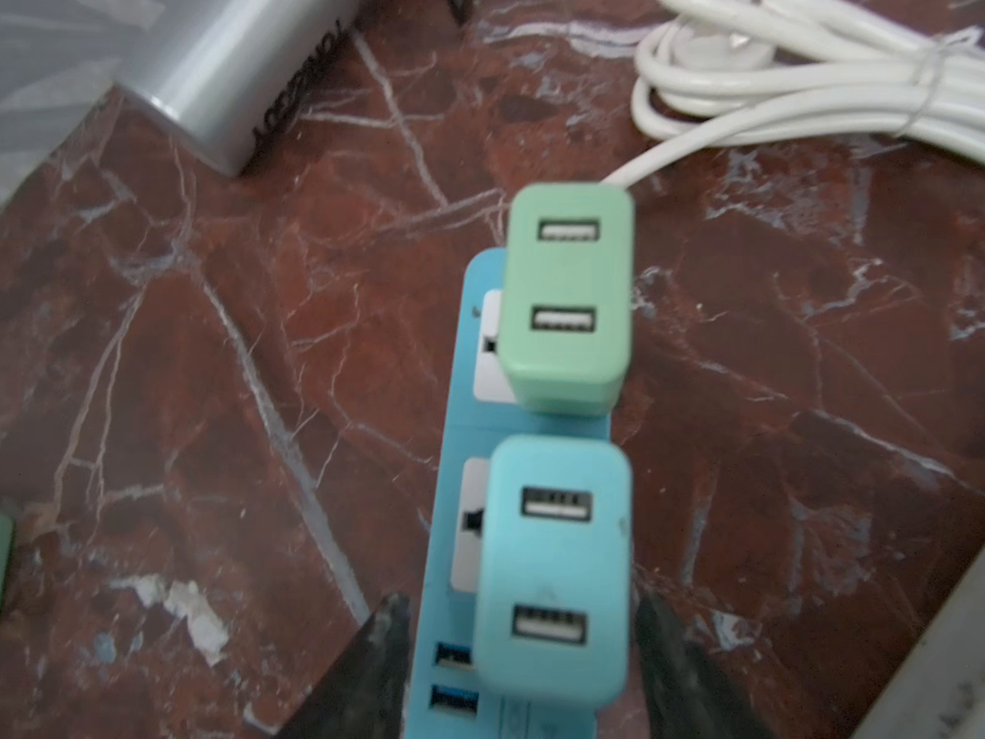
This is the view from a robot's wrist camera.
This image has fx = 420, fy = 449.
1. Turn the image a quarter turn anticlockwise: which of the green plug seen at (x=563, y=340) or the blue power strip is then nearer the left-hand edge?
the green plug
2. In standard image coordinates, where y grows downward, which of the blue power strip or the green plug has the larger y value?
the blue power strip
